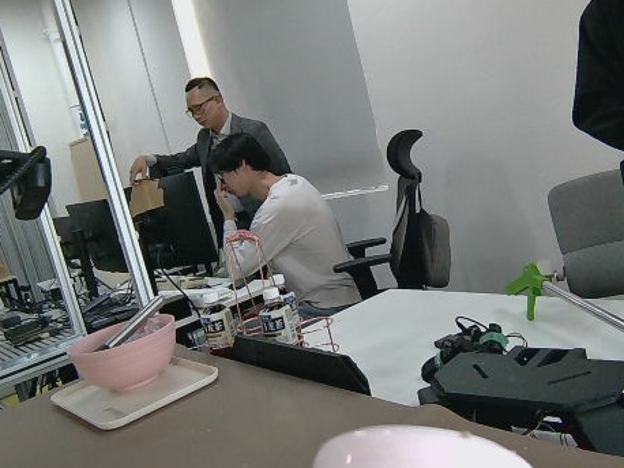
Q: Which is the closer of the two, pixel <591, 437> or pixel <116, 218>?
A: pixel <591, 437>
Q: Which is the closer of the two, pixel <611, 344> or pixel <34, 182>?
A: pixel <34, 182>
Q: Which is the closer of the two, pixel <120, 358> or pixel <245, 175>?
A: pixel <120, 358>
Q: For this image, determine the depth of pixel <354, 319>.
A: 1.623 m
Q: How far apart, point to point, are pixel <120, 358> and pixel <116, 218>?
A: 0.374 m
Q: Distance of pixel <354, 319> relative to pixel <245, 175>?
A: 1.197 m
